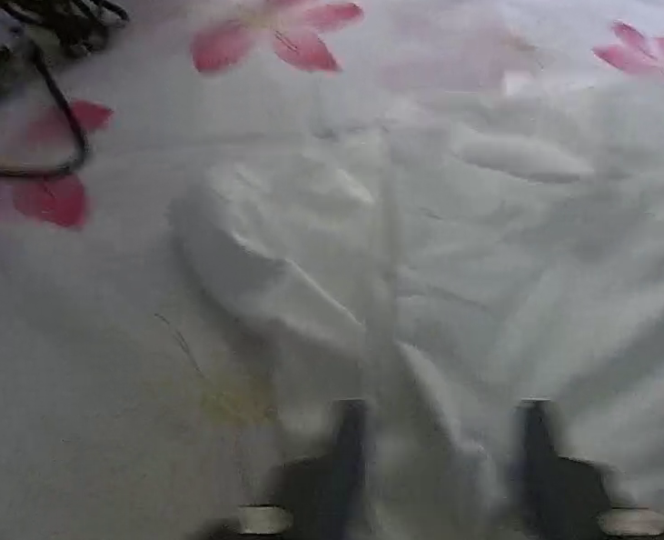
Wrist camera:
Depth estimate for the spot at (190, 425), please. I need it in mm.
The spot at (190, 425) sits 152 millimetres from the camera.
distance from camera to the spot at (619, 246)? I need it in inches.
From where the picture was taken, the spot at (619, 246) is about 6.0 inches away.
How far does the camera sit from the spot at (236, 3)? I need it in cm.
Measured from the camera, the spot at (236, 3) is 30.0 centimetres away.
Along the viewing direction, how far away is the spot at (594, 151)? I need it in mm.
In camera coordinates, the spot at (594, 151) has a depth of 178 millimetres.
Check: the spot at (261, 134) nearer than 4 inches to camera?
no
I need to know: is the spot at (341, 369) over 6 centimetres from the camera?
yes
